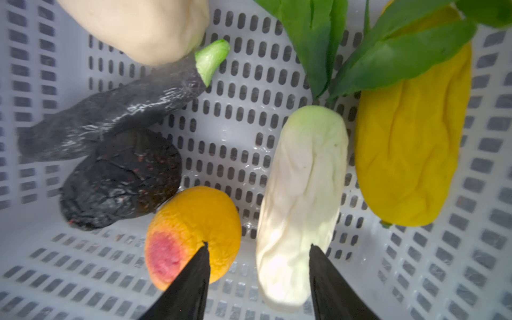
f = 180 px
> To place a cup beside the peach on the side away from the white radish, should it go right or left of the peach in the image?
Left
> If the peach were shoved sideways into the white radish, which side of the peach would take the hit, right or left, as the camera sees it?
Right
